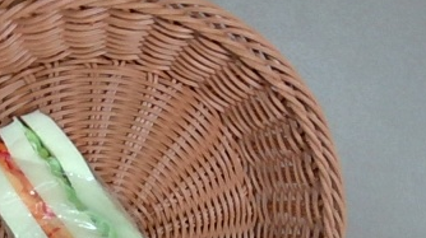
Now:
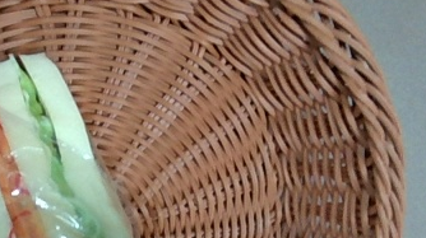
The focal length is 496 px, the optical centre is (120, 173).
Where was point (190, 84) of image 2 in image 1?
[153, 104]
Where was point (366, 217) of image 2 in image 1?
[311, 171]
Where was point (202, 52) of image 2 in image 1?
[156, 79]
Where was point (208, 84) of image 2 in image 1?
[167, 101]
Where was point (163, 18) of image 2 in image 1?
[120, 61]
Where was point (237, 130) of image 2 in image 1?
[199, 130]
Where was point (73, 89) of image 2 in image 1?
[66, 131]
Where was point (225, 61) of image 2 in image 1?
[175, 81]
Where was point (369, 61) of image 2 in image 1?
[277, 58]
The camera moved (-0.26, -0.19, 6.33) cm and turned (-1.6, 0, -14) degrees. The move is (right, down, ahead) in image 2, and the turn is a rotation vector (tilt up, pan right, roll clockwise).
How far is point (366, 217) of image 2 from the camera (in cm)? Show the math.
Match in image 1: (311, 171)
Lens distortion: small
Corrected for the turn = (311, 171) rotated by (1.6, 0, 14) degrees = (307, 204)
Parallax in x = 307 - 366 = -59 px
Pixels from centre = 307 - 120 = 187 px
Depth = (focal length * move right - pixels from centre * move ahead) / parallax = (496 * (-0.26) - 187 * 6.33) / (-59) = (-128.96 - 1183.71) / (-59) = -1312.67 / (-59) = 22.2 cm
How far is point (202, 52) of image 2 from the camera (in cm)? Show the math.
Match in image 1: (156, 79)
Lens distortion: small
Corrected for the turn = (156, 79) rotated by (1.6, 0, 14) degrees = (180, 76)
Parallax in y = 76 - 52 = 24 px
Pixels from centre = 76 - 173 = -97 px
Depth = (focal length * move down - pixels from centre * move ahead) / parallax = (496 * (-0.19) - (-97) * 6.33) / 24 = (-94.24 - (-614.01)) / 24 = 519.77 / 24 = 21.7 cm
